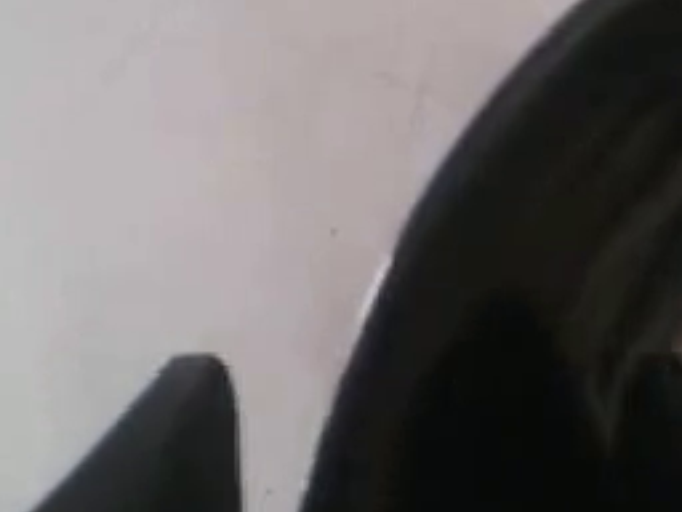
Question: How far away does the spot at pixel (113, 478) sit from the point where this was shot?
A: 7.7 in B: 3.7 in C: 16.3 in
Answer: B

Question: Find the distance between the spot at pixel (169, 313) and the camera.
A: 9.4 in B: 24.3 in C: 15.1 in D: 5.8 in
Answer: D

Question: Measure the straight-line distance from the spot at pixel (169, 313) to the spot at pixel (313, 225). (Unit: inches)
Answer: 0.7 in.

